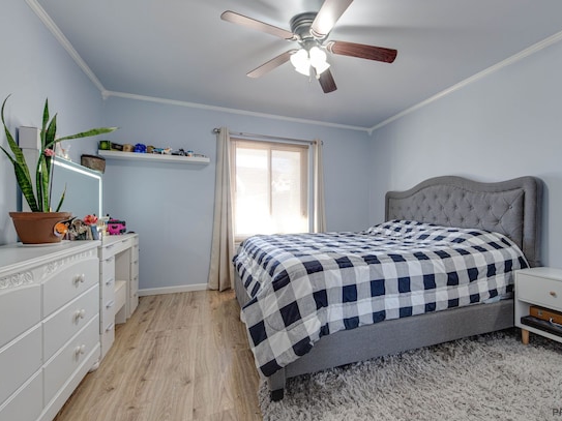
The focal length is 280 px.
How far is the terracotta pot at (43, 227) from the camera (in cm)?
157.6
